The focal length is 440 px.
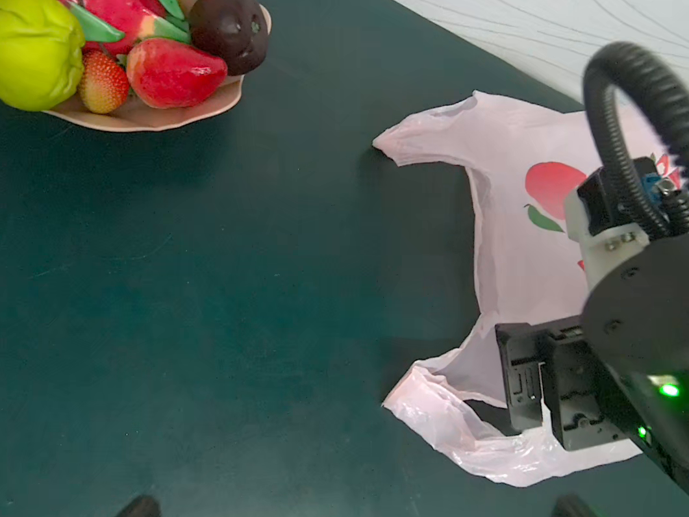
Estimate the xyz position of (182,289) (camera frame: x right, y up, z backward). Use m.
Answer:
(-0.133, -0.025, -0.363)

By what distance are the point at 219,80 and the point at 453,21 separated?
0.421 metres

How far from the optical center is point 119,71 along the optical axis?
1.090 ft

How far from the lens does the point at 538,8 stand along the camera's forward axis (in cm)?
60.2

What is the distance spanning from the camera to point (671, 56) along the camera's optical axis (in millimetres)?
652

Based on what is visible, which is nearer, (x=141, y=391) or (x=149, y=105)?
(x=141, y=391)

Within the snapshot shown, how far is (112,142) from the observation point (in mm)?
376

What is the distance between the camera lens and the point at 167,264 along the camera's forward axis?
364 millimetres

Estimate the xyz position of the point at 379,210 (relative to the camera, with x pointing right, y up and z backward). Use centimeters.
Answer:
(3.9, 4.8, -48.1)

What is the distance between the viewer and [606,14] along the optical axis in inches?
23.71

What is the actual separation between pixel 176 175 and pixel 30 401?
0.196 m

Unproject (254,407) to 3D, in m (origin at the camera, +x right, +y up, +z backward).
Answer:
(-0.074, -0.116, -0.358)

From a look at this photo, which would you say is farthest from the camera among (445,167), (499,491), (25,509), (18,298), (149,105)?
(445,167)

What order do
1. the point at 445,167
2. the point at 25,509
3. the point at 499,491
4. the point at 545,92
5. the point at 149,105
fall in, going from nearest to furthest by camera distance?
the point at 25,509
the point at 149,105
the point at 499,491
the point at 445,167
the point at 545,92

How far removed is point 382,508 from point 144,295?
265mm

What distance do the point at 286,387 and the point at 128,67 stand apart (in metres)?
0.263

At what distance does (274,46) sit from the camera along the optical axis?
1.591 feet

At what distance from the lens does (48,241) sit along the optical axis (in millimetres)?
332

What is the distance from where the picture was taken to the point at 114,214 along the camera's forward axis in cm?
35.9

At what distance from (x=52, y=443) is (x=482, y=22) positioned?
666 mm

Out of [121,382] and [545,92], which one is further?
[545,92]

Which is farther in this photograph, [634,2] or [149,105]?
[634,2]

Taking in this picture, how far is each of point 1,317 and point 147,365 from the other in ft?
0.322
